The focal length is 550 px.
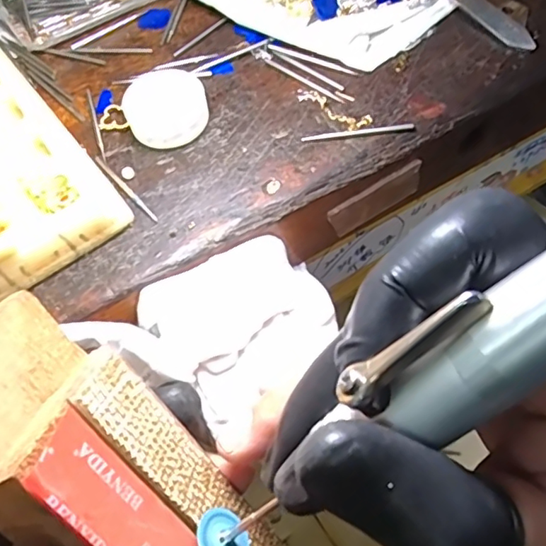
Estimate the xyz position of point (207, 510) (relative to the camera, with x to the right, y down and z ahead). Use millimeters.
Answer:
(-19, 70, 164)

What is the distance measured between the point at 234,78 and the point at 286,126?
1.46 inches

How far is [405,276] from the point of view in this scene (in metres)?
0.116

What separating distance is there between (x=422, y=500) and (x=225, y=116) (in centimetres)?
16.9

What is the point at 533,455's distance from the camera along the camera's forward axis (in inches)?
4.94

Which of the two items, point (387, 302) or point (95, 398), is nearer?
point (387, 302)

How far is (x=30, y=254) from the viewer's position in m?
0.185

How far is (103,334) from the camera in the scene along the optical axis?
175 millimetres

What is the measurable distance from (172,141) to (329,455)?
14.9 cm

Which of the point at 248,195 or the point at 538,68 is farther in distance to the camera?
the point at 538,68

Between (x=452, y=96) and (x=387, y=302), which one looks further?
(x=452, y=96)

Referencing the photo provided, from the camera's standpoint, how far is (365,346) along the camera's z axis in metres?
0.119

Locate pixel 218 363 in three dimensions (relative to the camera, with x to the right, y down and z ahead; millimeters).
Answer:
(-19, 31, 187)

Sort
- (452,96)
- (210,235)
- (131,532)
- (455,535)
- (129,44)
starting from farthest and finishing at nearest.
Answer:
(129,44) > (452,96) > (210,235) > (131,532) > (455,535)

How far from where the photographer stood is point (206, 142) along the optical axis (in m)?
0.220

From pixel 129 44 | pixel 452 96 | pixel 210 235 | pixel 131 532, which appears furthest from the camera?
pixel 129 44

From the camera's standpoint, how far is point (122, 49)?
0.251 meters

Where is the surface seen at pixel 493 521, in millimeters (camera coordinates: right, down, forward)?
(44, 49, 109)

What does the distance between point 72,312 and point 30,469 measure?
0.072m

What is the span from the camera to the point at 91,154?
0.219 meters

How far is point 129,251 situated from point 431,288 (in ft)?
0.390

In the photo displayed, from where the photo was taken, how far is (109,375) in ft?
0.491

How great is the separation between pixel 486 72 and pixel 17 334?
20.1 centimetres
